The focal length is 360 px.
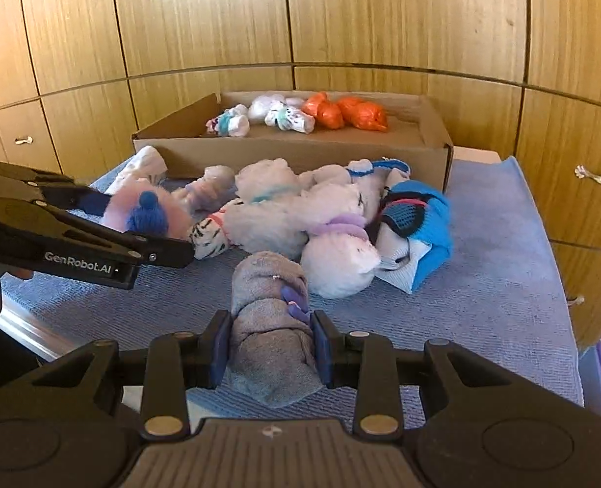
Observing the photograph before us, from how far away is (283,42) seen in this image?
47.4cm

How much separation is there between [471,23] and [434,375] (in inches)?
18.56

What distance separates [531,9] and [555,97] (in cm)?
12.6

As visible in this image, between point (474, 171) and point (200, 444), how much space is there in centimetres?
38.4

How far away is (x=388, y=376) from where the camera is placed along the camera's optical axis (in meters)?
0.075

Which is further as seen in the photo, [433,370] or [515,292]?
[515,292]

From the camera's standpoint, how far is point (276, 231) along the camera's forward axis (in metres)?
0.210

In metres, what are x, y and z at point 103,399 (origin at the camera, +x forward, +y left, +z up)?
(0.064, 0.041, -0.033)

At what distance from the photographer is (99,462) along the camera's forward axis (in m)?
0.042

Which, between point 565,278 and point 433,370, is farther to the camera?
point 565,278

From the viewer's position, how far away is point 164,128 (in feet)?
1.265

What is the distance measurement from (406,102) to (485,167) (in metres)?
0.159

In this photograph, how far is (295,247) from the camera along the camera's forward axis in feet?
0.696

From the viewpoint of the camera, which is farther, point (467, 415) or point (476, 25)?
point (476, 25)

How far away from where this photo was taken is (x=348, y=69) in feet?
1.547

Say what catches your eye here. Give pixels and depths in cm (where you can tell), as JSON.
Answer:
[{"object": "blue towel", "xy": [494, 293], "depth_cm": 21.7}, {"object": "purple tie", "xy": [296, 303]}]

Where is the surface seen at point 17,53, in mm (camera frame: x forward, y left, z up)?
(632, 718, 493)

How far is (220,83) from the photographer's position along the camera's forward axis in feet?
1.766
